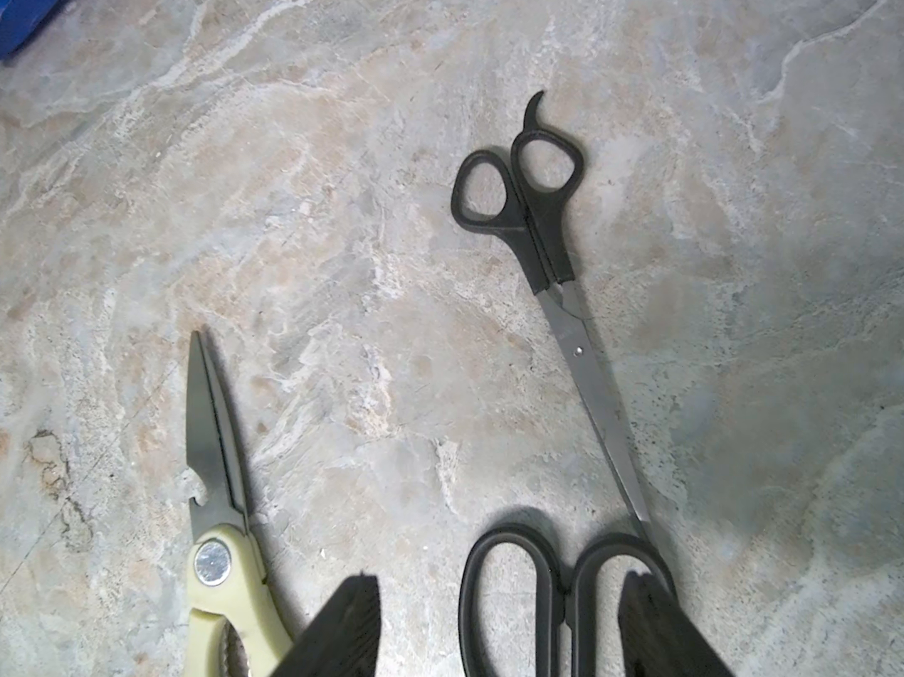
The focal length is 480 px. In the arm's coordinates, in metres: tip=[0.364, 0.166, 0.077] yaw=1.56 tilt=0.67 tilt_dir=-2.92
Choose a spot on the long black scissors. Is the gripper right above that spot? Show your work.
Long black scissors: at (571, 645)
Spot straight below the gripper: (527, 529)
Offset right in the image ≈ 0.014 m
Offset up in the image ≈ -0.033 m
Image right, in the arm's axes = (cos(yaw), sin(yaw)) = (cos(1.56), sin(1.56)) = (0.011, 1.000)
Image up, in the arm's axes = (-sin(yaw), cos(yaw)) = (-1.000, 0.011)
Move = offset right × image right + offset up × image up = 0.014 × (0.011, 1.000) + (-0.033) × (-1.000, 0.011) = (0.033, 0.014) m
Target = tip + move = (0.364, 0.166) + (0.033, 0.014) = (0.397, 0.180) m
Length of the move = √(0.033² + 0.014²) = 0.036 m
Lined up (within 0.02 m)? 0.036 ≥ 0.02, so no
